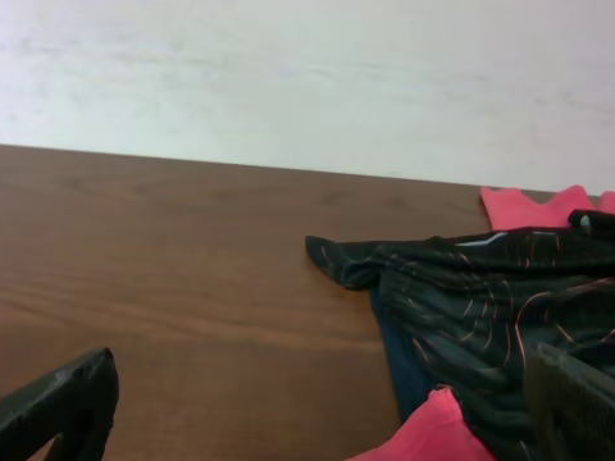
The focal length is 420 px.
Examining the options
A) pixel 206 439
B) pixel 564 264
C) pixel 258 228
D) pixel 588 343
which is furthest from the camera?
pixel 258 228

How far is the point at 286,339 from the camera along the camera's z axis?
327 mm

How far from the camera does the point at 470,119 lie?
1.812 ft

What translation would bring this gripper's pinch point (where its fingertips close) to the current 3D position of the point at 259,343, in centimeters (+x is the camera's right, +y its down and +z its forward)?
(-3.9, 5.3, 22.7)

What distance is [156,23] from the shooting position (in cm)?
51.6

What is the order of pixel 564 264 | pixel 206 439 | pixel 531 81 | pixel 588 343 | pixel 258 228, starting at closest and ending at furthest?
pixel 206 439, pixel 588 343, pixel 564 264, pixel 258 228, pixel 531 81

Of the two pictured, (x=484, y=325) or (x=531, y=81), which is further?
(x=531, y=81)

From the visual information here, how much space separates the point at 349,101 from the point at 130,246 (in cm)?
32.5

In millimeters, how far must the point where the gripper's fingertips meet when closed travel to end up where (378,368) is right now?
229

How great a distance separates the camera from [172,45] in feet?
1.73

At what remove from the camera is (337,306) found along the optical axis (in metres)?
0.36

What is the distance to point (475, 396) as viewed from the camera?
0.28m

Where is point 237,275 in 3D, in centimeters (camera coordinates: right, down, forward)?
(-6.5, 4.2, 39.0)

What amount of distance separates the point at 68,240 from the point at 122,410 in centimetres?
22.5

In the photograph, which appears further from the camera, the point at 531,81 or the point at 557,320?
the point at 531,81

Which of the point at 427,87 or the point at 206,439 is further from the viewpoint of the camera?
the point at 427,87

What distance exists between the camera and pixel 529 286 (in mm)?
376

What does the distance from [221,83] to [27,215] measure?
10.89 inches

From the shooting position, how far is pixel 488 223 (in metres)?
0.50

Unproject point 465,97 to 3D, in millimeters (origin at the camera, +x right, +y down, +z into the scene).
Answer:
(208, -174, 538)

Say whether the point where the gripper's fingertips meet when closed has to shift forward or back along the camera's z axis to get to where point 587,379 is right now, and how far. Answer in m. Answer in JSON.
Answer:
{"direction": "back", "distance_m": 0.021}

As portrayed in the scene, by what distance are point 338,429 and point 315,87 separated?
42.0 centimetres

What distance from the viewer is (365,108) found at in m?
0.55

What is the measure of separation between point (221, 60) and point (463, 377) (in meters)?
0.46

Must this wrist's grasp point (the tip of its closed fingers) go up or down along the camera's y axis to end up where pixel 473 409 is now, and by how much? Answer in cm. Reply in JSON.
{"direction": "down", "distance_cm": 8.4}

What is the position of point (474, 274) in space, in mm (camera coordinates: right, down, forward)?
(156, 41, 383)

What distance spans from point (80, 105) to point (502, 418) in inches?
24.34
